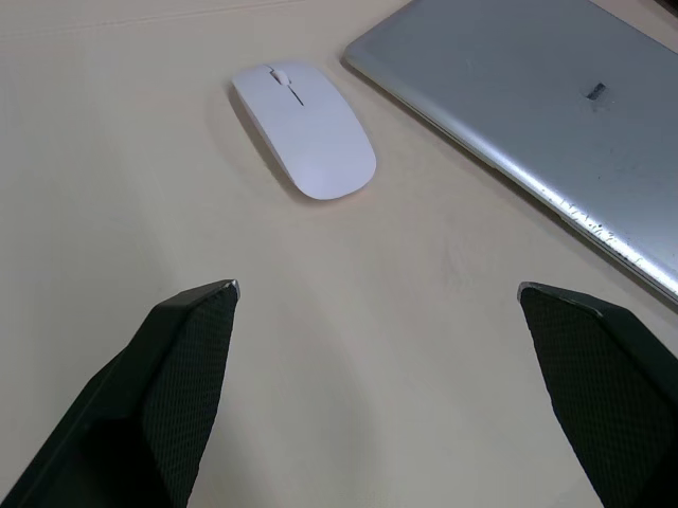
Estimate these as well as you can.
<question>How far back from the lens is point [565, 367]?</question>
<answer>3.2 inches</answer>
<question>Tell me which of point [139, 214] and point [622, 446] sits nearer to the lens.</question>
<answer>Point [622, 446]</answer>
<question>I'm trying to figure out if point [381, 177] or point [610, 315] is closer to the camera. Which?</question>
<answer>Point [610, 315]</answer>
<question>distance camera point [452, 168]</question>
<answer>10.7 inches</answer>
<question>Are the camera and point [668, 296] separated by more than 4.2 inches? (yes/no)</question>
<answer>Yes</answer>
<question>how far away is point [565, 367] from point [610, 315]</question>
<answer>0.6 inches</answer>
